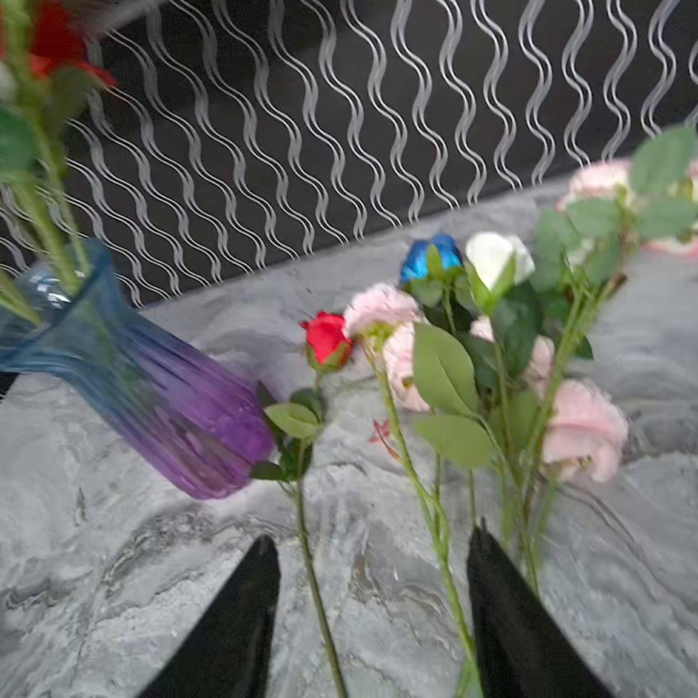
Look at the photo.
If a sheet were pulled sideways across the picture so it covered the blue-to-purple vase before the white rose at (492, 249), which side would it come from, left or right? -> left
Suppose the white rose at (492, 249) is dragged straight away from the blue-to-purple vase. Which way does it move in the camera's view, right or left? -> right
